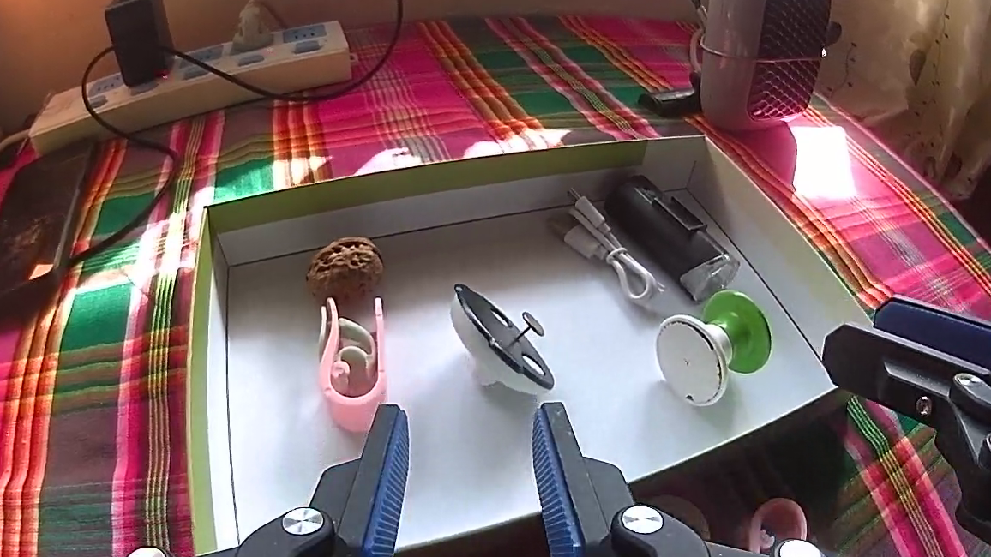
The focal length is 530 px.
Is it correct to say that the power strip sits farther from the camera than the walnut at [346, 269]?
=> yes
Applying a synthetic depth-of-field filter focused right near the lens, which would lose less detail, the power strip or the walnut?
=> the walnut
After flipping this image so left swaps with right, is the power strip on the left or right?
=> right
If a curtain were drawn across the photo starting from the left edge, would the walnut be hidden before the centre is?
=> yes
